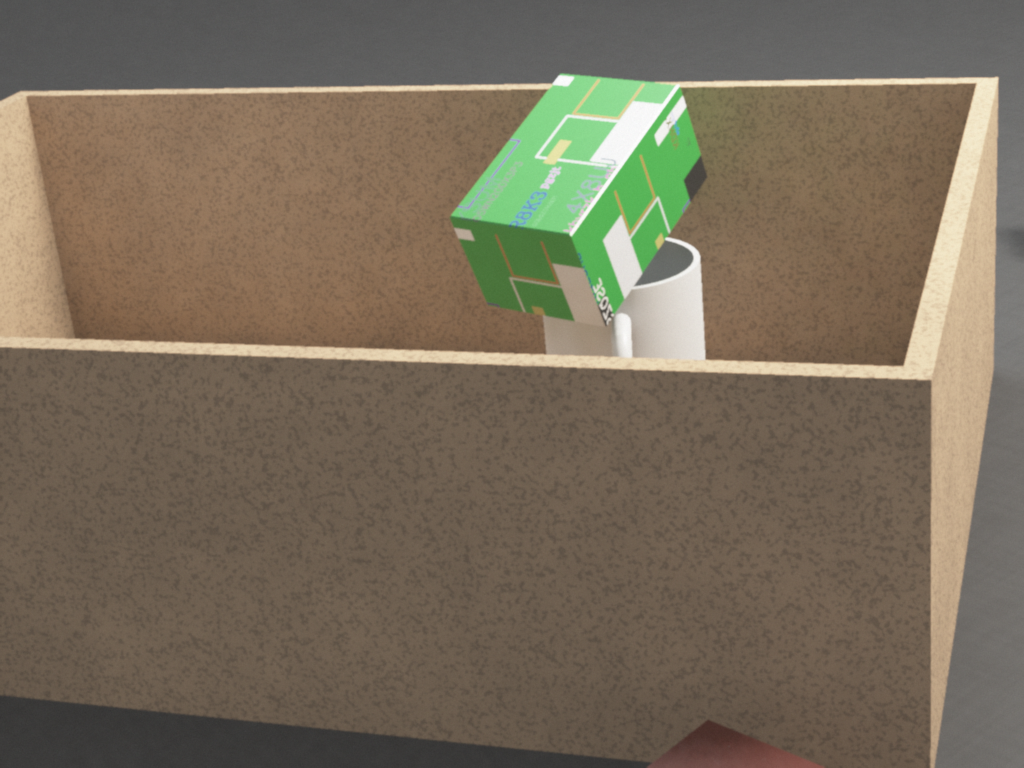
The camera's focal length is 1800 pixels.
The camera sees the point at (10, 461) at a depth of 745 mm.
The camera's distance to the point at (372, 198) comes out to 1086 mm.
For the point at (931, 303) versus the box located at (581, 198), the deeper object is the box located at (581, 198).
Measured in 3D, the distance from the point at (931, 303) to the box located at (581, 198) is 247 mm.
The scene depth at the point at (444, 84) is 1762 mm.
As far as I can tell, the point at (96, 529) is 746 mm from the camera.
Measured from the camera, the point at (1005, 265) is 1174 mm away.
